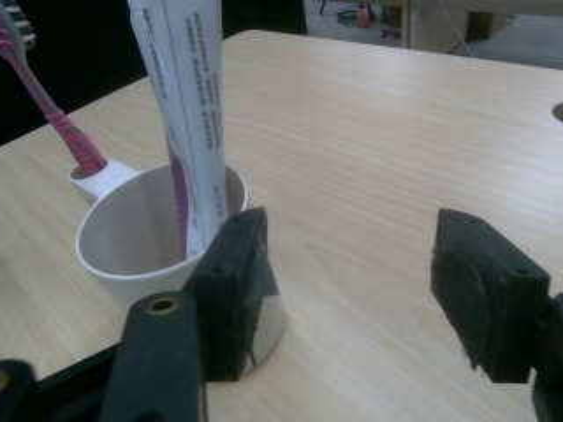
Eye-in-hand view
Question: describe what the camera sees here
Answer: A white cup with a toothpaste tube in it and a toothbrush in a holder on its side sits on a light wood table, with dark gripper fingers in the foreground.

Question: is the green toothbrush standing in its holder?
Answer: The toothbrush is in its holder, but it's pink, not green.

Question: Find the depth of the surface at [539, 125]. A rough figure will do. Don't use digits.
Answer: thirty-two centimetres

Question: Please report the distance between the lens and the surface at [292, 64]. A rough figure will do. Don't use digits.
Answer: fifty-two centimetres

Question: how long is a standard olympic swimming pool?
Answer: 50 metres

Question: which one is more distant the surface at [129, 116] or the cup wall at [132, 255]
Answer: the surface at [129, 116]

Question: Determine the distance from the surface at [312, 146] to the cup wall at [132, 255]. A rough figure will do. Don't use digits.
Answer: twenty-one centimetres

